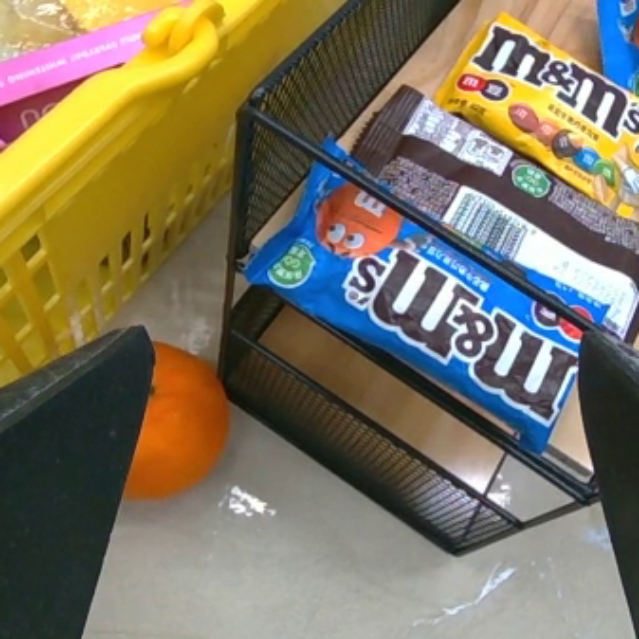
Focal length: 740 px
Q: Tell me which way, left or right, the TCP should go for the orange at (173, 421).
A: Left
Q: Advance the TCP 0.03 m along its approach direction: would it remain short of the orange at (173, 421)?
A: Yes
